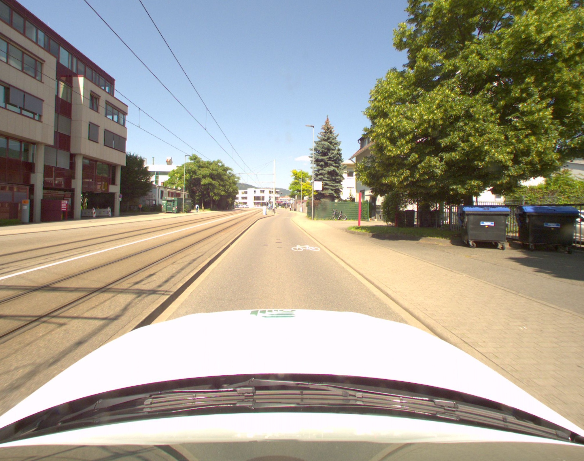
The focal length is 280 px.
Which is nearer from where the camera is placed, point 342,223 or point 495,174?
point 495,174

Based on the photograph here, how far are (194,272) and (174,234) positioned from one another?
778 centimetres

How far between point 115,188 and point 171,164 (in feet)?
135

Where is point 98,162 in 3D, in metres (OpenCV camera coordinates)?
(-23.89, -8.26, 31.90)

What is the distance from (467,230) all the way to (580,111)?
4.47m

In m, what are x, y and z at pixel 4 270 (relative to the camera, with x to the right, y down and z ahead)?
(-5.95, 0.82, 5.38)

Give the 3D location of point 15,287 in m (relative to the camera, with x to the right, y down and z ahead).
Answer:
(-4.56, 0.93, 4.33)

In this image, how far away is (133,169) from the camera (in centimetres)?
3912

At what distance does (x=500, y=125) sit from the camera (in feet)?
32.2

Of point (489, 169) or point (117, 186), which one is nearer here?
point (489, 169)

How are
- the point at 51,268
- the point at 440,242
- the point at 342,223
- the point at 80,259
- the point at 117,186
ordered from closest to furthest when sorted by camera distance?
the point at 51,268 → the point at 80,259 → the point at 440,242 → the point at 342,223 → the point at 117,186

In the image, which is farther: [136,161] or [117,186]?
[136,161]

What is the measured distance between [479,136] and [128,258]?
1120cm

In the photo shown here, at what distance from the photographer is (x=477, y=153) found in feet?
30.5

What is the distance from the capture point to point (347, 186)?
40.7m

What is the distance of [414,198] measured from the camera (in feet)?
55.5

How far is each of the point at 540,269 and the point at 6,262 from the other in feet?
39.3

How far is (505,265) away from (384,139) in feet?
16.8

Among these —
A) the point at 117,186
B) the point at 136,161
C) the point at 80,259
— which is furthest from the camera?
the point at 136,161

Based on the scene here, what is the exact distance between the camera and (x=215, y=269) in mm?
6702

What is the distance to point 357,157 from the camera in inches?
1330

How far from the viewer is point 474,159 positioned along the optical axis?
9.61 m

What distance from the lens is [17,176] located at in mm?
21860
